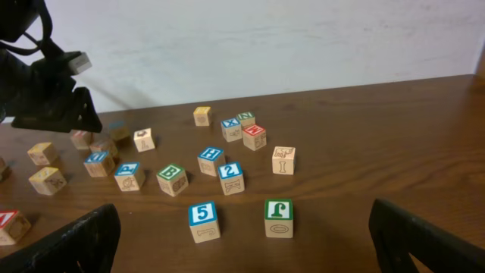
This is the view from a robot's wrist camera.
If you removed whichever of the arrow block at (16, 226) or the green block at (278, 207) is further left in the image, which would remain? the green block
Gripper's trailing side when heading for the arrow block at (16, 226), camera view: left or right? right
